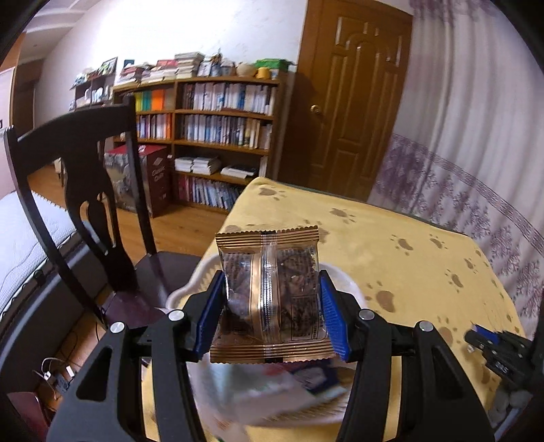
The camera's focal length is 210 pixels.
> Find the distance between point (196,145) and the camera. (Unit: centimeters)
150.2
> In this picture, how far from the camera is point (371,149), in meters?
1.472
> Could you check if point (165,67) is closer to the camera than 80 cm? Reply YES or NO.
NO
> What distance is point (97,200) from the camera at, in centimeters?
40.7
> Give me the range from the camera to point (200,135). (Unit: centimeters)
149.8
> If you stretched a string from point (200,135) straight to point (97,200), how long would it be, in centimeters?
126.9
